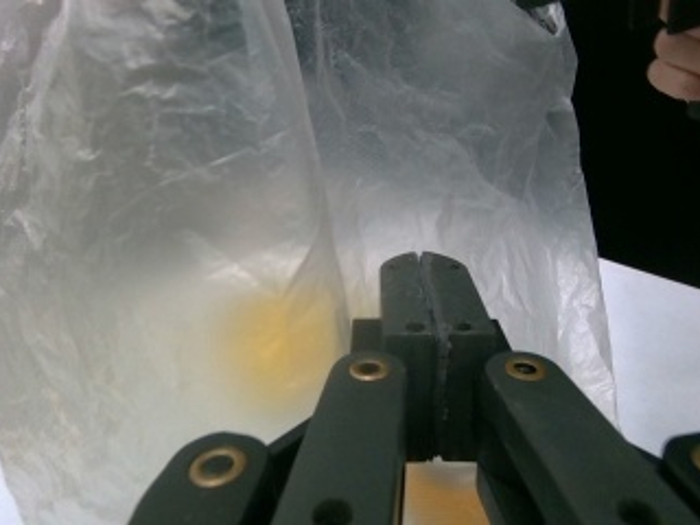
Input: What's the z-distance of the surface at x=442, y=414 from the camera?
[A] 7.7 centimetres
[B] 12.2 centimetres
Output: A
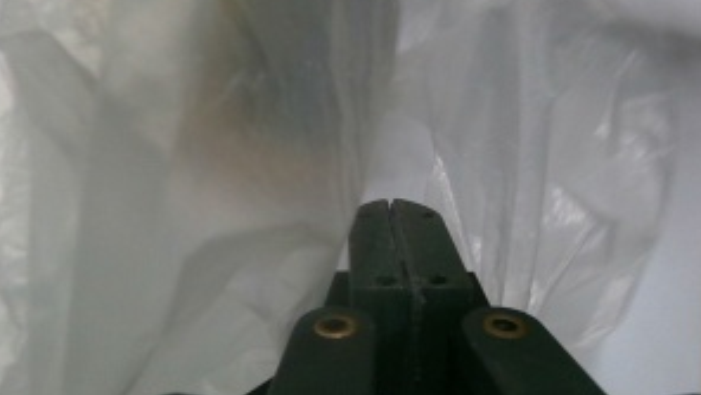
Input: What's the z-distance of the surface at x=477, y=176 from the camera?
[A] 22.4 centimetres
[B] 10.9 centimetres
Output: A
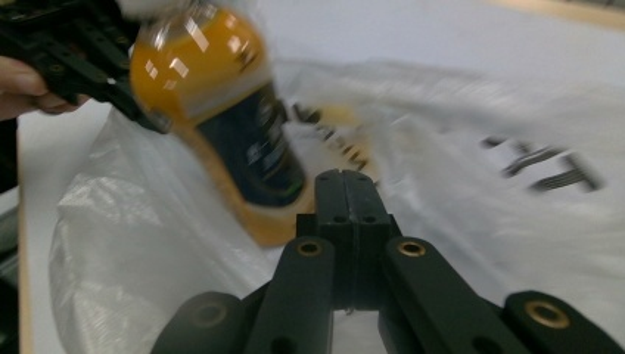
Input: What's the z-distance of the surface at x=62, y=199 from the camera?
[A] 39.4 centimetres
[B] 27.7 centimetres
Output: B
